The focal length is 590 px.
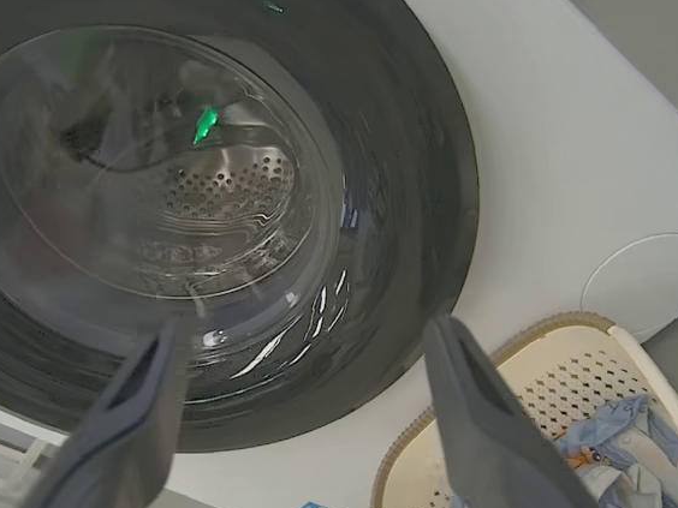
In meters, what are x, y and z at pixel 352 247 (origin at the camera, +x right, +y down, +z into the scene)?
(0.009, -0.004, 0.438)

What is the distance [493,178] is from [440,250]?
6.9 centimetres

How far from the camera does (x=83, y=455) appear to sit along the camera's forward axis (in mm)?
72

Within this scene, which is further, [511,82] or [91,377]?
[91,377]

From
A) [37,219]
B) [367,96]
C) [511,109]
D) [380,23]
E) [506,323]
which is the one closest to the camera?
[380,23]

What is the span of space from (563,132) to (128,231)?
0.342m

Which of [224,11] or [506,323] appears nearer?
[224,11]

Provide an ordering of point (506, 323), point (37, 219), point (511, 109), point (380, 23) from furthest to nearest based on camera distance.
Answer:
point (506, 323)
point (37, 219)
point (511, 109)
point (380, 23)

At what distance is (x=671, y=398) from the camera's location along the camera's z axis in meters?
0.372

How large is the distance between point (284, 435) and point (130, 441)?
0.474m

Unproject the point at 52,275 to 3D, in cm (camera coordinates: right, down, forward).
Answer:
(-23.9, 1.8, 48.3)

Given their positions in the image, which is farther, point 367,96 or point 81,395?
point 81,395

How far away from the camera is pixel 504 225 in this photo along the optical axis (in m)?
0.460

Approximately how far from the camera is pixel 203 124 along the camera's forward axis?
440 millimetres

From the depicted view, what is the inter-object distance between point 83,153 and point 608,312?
44.5 cm

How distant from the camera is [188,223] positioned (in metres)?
0.495

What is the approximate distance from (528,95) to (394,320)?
182mm

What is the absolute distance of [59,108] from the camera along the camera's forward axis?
0.411m

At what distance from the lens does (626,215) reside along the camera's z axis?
1.528 feet

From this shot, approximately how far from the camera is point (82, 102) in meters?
0.413

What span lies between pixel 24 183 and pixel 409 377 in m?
0.360

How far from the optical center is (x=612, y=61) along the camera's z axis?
39.2 cm

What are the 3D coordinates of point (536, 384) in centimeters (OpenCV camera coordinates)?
(16.8, 11.2, 53.5)
